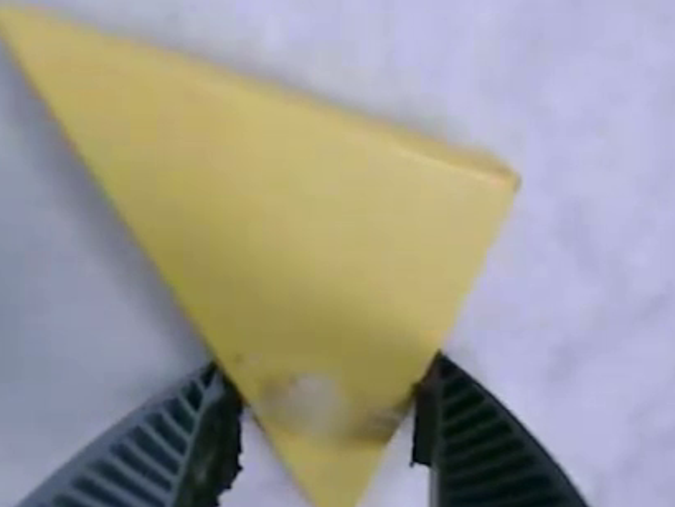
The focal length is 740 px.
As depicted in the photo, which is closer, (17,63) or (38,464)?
(17,63)

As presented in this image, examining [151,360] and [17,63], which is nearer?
[17,63]

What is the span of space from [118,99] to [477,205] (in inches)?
1.90

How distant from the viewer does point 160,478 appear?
0.313ft

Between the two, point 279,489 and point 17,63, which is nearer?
point 17,63

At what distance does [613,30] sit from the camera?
95 millimetres

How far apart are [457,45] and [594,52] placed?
1.7 centimetres

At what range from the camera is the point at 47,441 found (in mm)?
117

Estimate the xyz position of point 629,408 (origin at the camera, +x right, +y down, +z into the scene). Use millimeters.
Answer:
(46, 24, 121)

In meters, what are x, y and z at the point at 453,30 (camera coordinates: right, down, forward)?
(0.014, -0.028, 0.094)

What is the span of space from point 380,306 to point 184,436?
3.3cm

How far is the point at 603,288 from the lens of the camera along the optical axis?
111mm

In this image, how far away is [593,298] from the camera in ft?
0.367

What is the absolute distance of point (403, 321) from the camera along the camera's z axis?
0.108m

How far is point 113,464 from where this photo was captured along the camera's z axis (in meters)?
0.095

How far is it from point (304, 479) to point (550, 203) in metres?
0.057

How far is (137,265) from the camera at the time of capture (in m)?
0.105

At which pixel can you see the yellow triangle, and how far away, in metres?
[274, 208], 0.098 metres
